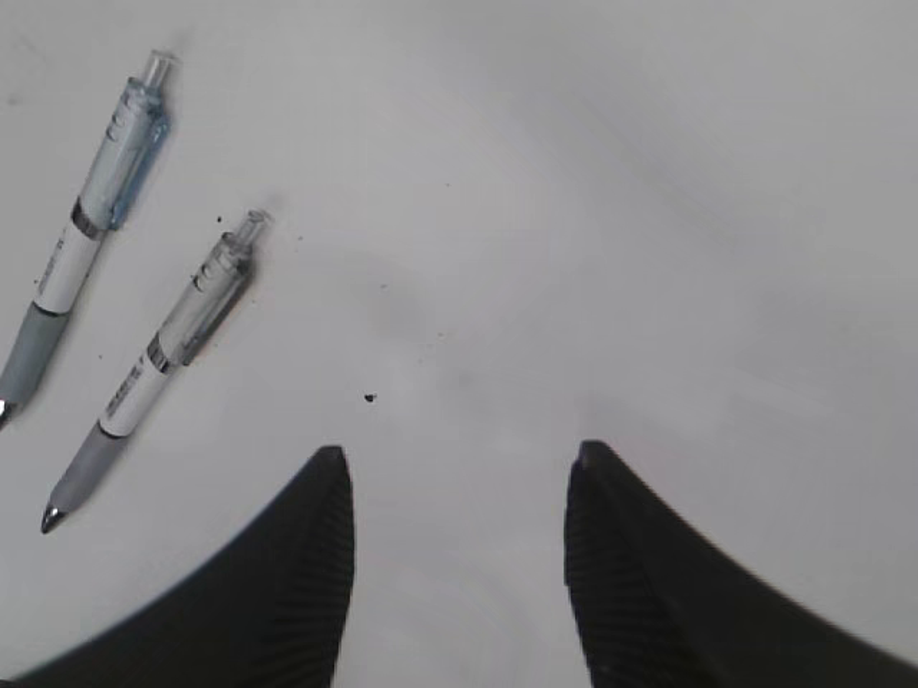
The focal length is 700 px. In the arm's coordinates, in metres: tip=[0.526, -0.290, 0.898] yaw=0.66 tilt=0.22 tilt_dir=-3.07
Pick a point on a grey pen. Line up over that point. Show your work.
Grey pen: at (218, 283)
Spot straight below the gripper: (512, 297)
Offset right in the picture ≈ -0.095 m
Offset up in the picture ≈ 0.002 m
Picture right, in the arm's axes = (cos(yaw), sin(yaw)) = (cos(0.66), sin(0.66)) = (0.790, 0.613)
Picture up, in the arm's axes = (-sin(yaw), cos(yaw)) = (-0.613, 0.790)
Move = offset right * picture right + offset up * picture up = -0.095 * (0.790, 0.613) + 0.002 * (-0.613, 0.790) = (-0.076, -0.057) m
Target = tip + move = (0.526, -0.290) + (-0.076, -0.057) = (0.450, -0.347) m
Length of the move = sqrt((-0.076)^2 + (-0.057)^2) = 0.095 m
Lined up before moving (within 0.02 m)? 0.095 >= 0.02, so no
